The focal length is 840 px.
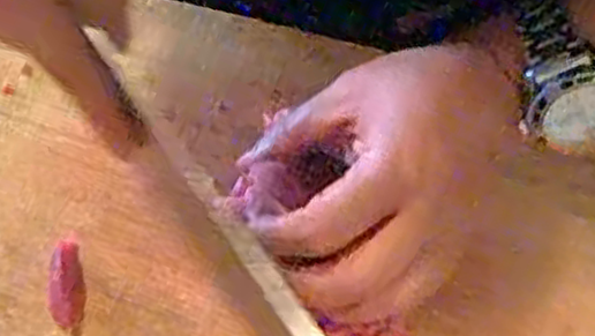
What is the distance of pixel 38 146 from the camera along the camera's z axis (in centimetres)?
38.9

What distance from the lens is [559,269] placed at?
1.271ft

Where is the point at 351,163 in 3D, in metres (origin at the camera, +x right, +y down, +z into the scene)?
(0.021, -0.002, 0.340)

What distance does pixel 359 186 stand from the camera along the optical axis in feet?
1.111

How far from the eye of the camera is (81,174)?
387mm

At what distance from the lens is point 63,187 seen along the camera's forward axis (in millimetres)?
384

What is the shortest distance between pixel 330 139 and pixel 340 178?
21mm

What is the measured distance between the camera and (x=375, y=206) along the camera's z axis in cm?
34.5

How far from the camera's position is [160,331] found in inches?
14.55

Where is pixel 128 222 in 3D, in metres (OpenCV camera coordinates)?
(-0.079, 0.025, 0.384)

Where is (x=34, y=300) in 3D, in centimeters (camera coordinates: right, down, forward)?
(-11.7, 5.9, 36.7)

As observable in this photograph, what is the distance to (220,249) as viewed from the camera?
387mm

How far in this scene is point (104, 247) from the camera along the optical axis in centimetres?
37.9

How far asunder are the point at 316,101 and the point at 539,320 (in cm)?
13.7

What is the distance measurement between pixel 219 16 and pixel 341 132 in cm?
11.1

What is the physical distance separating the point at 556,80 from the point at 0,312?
0.837 ft
